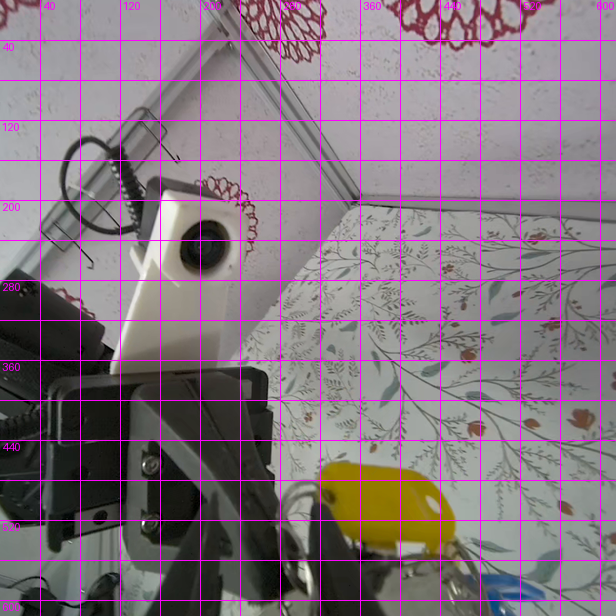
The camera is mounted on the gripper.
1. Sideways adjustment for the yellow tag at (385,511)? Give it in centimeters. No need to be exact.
3 to the right
